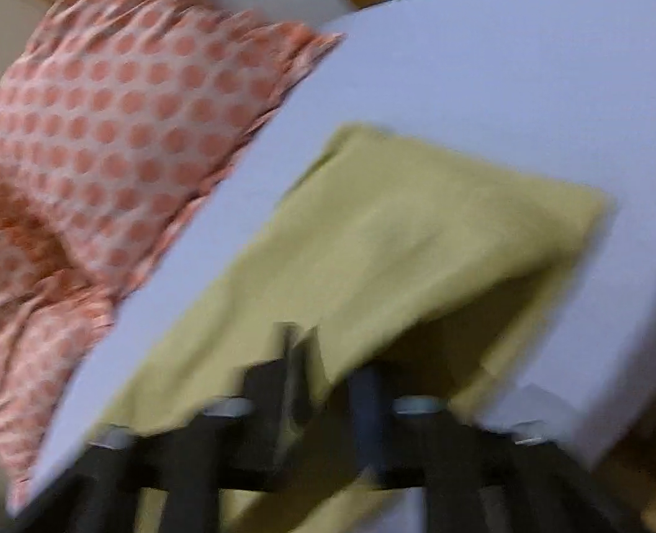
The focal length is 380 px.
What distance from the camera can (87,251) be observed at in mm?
411

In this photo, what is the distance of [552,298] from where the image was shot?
107 millimetres

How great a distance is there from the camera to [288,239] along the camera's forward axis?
0.217 meters

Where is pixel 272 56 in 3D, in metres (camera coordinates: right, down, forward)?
(-0.067, -0.254, 0.410)

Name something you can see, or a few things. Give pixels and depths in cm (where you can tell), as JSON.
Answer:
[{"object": "pants", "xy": [422, 243]}, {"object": "sheet", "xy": [540, 82], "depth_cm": 15.2}]

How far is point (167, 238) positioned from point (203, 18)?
270 millimetres

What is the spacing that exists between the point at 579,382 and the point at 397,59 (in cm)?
27.1

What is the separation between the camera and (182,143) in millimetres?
380

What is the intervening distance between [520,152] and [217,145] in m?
0.337

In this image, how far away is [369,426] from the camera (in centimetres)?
7.8

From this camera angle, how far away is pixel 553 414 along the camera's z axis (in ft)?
0.293

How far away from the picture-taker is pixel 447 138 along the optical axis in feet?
0.595

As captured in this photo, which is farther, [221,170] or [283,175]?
[221,170]

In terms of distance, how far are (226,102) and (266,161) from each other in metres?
0.108

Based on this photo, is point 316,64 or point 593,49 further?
point 316,64

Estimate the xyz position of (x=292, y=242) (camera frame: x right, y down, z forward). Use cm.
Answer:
(-2.0, -1.4, 21.5)

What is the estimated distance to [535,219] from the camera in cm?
11.7

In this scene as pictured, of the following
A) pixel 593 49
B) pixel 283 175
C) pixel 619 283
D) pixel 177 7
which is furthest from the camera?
pixel 177 7
